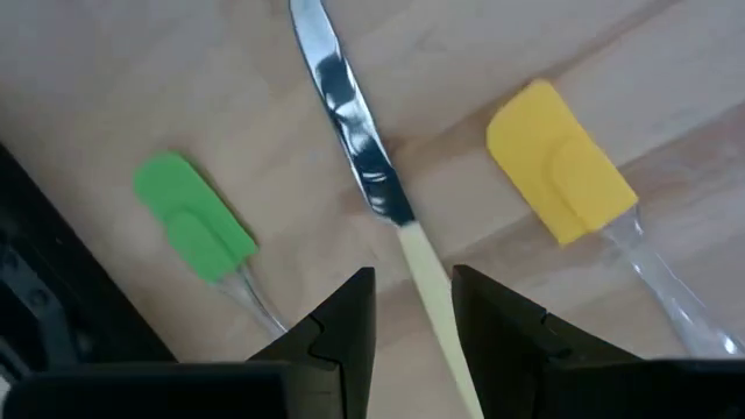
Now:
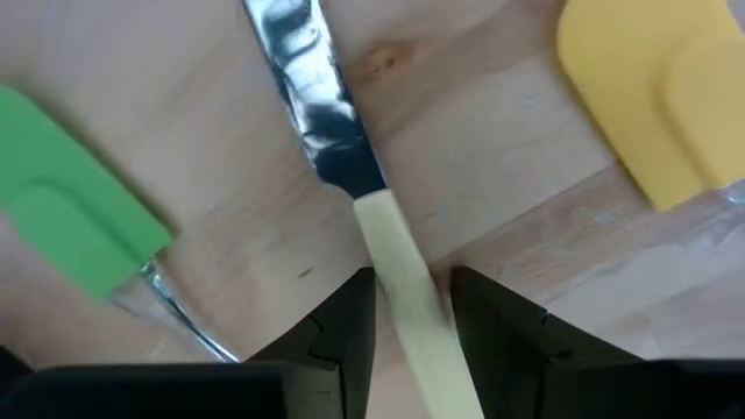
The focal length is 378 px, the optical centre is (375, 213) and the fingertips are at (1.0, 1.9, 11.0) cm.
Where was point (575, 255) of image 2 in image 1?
[514, 271]
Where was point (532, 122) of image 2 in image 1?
[479, 185]
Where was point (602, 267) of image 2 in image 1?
[534, 280]
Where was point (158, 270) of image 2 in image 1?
[245, 269]
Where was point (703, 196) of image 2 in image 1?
[588, 236]
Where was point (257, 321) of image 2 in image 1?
[302, 307]
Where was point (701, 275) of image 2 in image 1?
[600, 288]
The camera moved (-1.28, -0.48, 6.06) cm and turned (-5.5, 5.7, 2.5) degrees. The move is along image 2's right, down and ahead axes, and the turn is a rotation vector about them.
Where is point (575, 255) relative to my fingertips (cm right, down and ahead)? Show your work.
In image 1: (514, 271)
Lens distortion: small
Without the rotation = (514, 271) rotated by (5.5, -5.7, -2.5) degrees = (473, 228)
Disparity in x = 473 - 575 = -102 px
Pixels from centre = 473 - 375 = 98 px
Depth = (focal length · move right - pixels from centre · move ahead) / disparity = (378 · (-1.28) - 98 · 6.06) / (-102) = (-483.84 - 593.88) / (-102) = -1077.72 / (-102) = 10.6 cm
Right of the camera = (x - centre x) · depth / focal length = (575 - 375) · 10.6 / 378 = 5.6 cm
Down from the camera = (y - centre y) · depth / focal length = (255 - 213) · 10.6 / 378 = 1.2 cm
From the fingertips = (right, down, depth) - fingertips = (5.6, 1.2, 10.6) - (1.0, 1.9, 11.0) = (4.6, -0.7, -0.4) cm
Would the fingertips close on that exact spot? maybe
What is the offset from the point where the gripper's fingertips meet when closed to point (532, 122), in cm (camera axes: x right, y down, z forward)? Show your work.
In image 1: (479, 185)
Lens distortion: small
Without the rotation = (479, 185) rotated by (5.5, -5.7, -2.5) degrees = (438, 145)
Disparity in x = 438 - 532 = -94 px
Pixels from centre = 438 - 375 = 63 px
Depth = (focal length · move right - pixels from centre · move ahead) / disparity = (378 · (-1.28) - 63 · 6.06) / (-94) = (-483.84 - 381.78) / (-94) = -865.62 / (-94) = 9.2 cm
Right of the camera = (x - centre x) · depth / focal length = (532 - 375) · 9.2 / 378 = 3.8 cm
Down from the camera = (y - centre y) · depth / focal length = (122 - 213) · 9.2 / 378 = -2.2 cm
From the fingertips = (right, down, depth) - fingertips = (3.8, -2.2, 9.2) - (1.0, 1.9, 11.0) = (2.8, -4.1, -1.8) cm
Would the fingertips close on that exact spot? no
